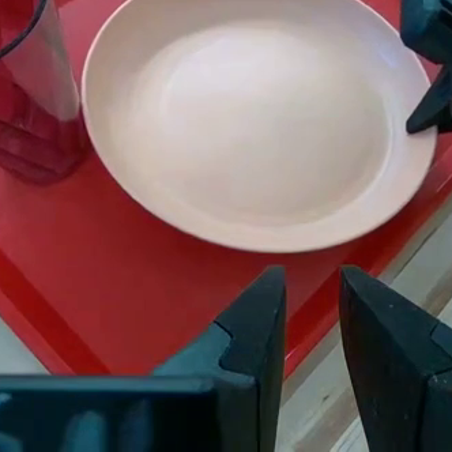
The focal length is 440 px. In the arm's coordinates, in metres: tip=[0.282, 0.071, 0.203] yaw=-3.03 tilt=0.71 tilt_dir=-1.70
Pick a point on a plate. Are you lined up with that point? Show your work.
Plate: at (247, 106)
Going straight down, the gripper lands at: (231, 336)
Offset right in the picture ≈ 0.006 m
Offset up in the picture ≈ 0.177 m
Picture right, in the arm's axes = (cos(yaw), sin(yaw)) = (cos(-3.03), sin(-3.03)) = (-0.994, -0.111)
Picture up, in the arm's axes = (-sin(yaw), cos(yaw)) = (0.111, -0.994)
Move = offset right × picture right + offset up × picture up = 0.006 × (-0.994, -0.111) + 0.177 × (0.111, -0.994) = (0.014, -0.177) m
New position = tip + move = (0.282, 0.071) + (0.014, -0.177) = (0.296, -0.106) m
Distance to move = √(0.014² + (-0.177)²) = 0.178 m
Lined up (within 0.02 m)? 0.178 ≥ 0.02, so no
